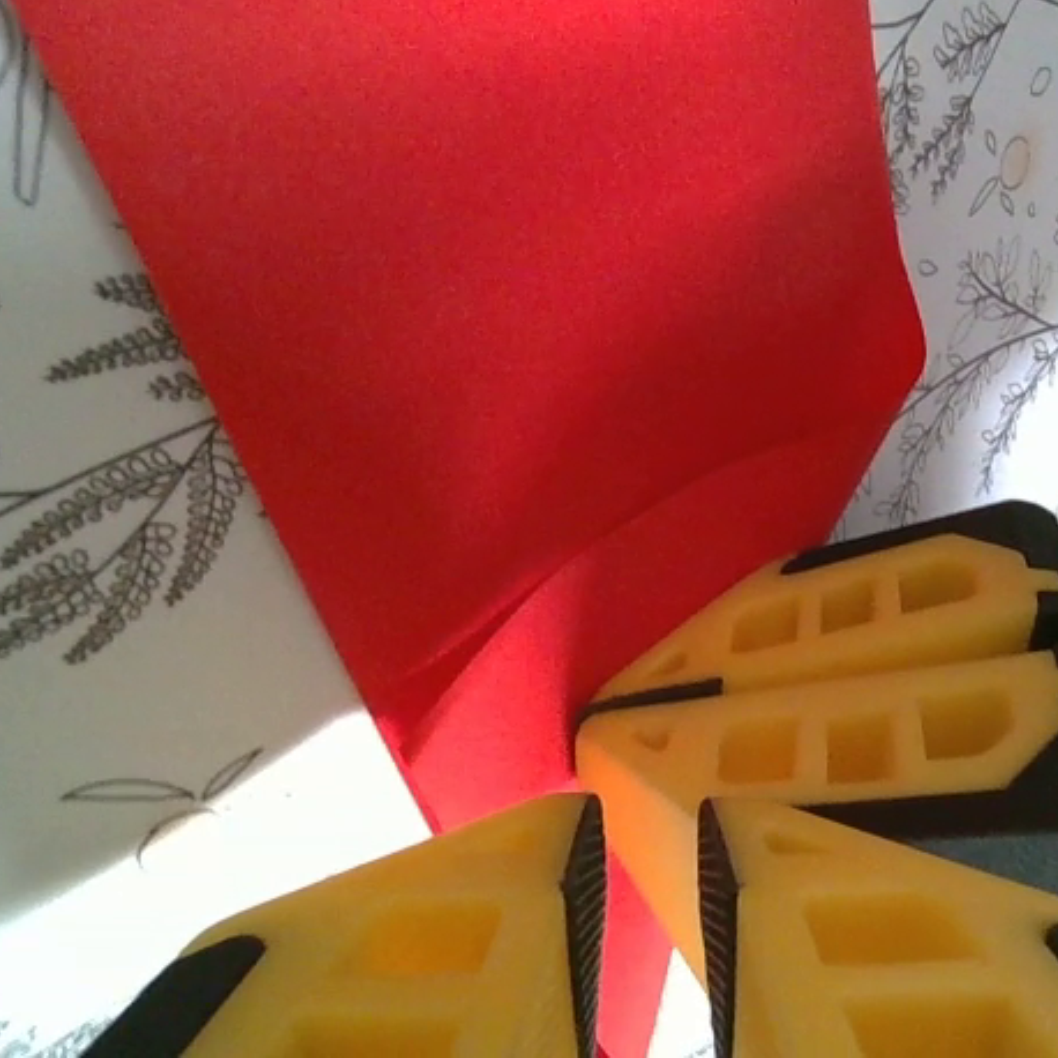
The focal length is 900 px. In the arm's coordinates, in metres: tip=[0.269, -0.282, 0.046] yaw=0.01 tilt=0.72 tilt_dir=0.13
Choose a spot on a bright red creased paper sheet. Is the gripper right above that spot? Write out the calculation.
Bright red creased paper sheet: pixel (516, 239)
Going straight down, the gripper lands at: (497, 709)
Offset right in the picture ≈ 0.007 m
Offset up in the picture ≈ 0.058 m
Picture right, in the arm's axes = (cos(yaw), sin(yaw)) = (cos(0.01), sin(0.01)) = (1.000, 0.010)
Picture up, in the arm's axes = (-sin(yaw), cos(yaw)) = (-0.010, 1.000)
Move = offset right × picture right + offset up × picture up = 0.007 × (1.000, 0.010) + 0.058 × (-0.010, 1.000) = (0.006, 0.058) m
Goal = tip + move = (0.269, -0.282) + (0.006, 0.058) = (0.275, -0.224) m
Length of the move = √(0.006² + 0.058²) = 0.058 m
Lined up (within 0.02 m)? 0.058 ≥ 0.02, so no
